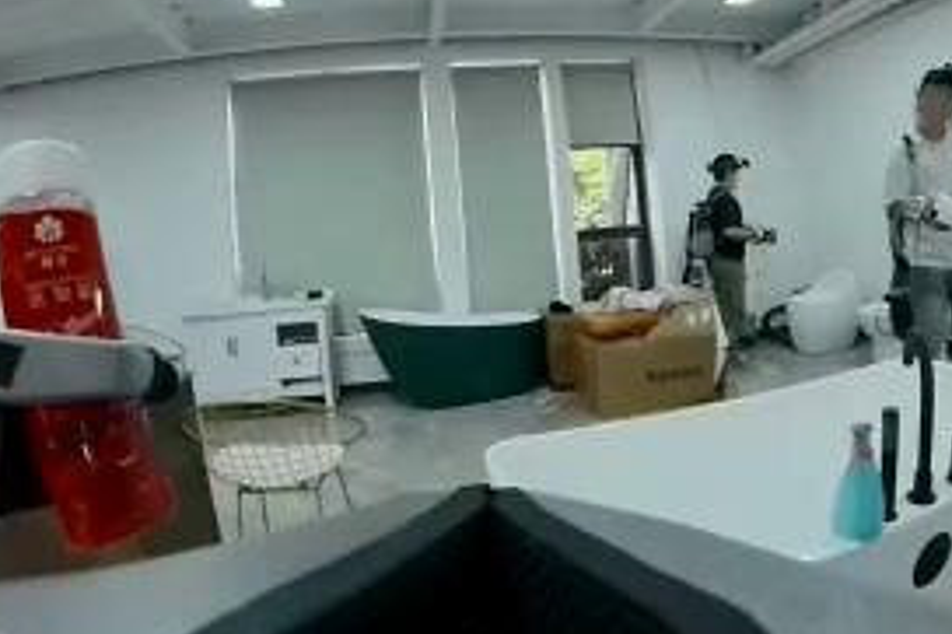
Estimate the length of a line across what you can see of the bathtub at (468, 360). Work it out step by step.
Physical size ≈ 109.2 cm
Opposite edges: (378, 358), (543, 362)
Size in the image = sqrt((543 - 378)^2 + (362 - 358)^2) = 165 px
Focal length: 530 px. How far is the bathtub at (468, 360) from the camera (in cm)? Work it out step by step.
Depth = focal length * physical size / size in the image = 530 * 109.2 / 165 = 350.8 cm
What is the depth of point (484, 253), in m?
4.089
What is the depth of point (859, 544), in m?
0.630
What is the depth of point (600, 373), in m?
2.914
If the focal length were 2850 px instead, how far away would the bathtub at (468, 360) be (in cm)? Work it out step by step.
Depth = focal length * physical size / size in the image = 2850 * 109.2 / 165 = 1886.2 cm
